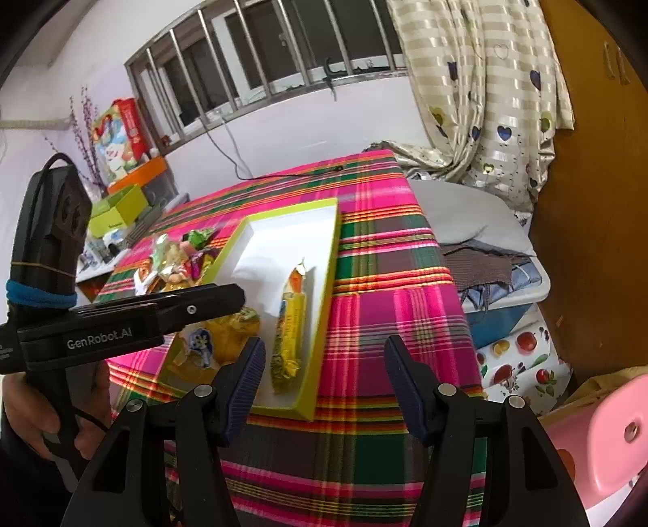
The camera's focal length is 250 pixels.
Taking 30 cm as the threshold, is point (273,419) beyond it from the camera? (yes/no)
No.
Find the depth of point (193,135).
Approx. 77.9 cm.
Using depth, how far is point (357,296) from point (193,135)?
Approx. 96.1 cm.
Depth-wise, how much farther is point (229,260) than point (145,424)?
Approx. 27.1 cm.
